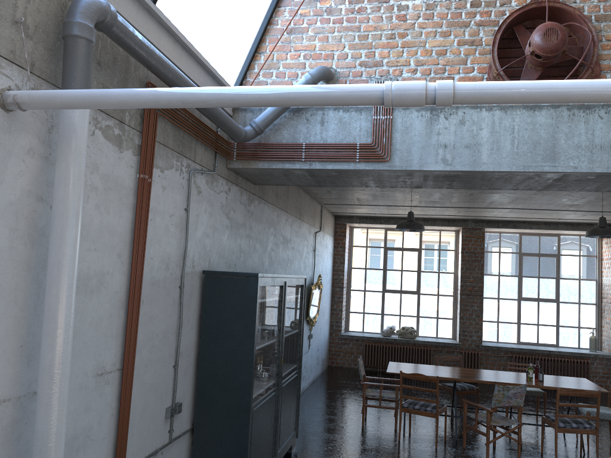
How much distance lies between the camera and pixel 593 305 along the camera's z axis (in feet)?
43.4

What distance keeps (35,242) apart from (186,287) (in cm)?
206

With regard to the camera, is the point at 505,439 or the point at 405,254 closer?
the point at 505,439

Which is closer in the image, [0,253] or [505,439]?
[0,253]

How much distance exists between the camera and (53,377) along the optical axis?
2.70 metres

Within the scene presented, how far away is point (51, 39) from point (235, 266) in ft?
11.9

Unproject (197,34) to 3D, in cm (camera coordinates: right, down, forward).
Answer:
(-98, -177, 480)

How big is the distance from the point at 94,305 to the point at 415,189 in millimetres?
6761

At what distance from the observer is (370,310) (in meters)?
14.3

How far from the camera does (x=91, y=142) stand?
3379mm

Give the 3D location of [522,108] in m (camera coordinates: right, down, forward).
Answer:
(2.15, -1.19, 5.22)

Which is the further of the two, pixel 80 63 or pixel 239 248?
pixel 239 248

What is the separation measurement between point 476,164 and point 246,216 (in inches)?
110

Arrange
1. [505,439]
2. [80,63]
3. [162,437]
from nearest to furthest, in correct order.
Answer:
[80,63] < [162,437] < [505,439]

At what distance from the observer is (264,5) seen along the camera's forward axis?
576 centimetres

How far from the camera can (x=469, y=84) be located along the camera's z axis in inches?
86.3

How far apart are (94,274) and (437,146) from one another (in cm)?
350

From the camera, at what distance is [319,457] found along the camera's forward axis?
6720 millimetres

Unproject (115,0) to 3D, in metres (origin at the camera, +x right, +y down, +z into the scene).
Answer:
(-1.27, -1.52, 3.53)

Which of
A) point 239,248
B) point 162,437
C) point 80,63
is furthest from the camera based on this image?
point 239,248

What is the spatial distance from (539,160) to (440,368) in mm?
4573

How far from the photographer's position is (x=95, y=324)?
3487 millimetres

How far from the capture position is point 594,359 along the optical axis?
40.8 feet
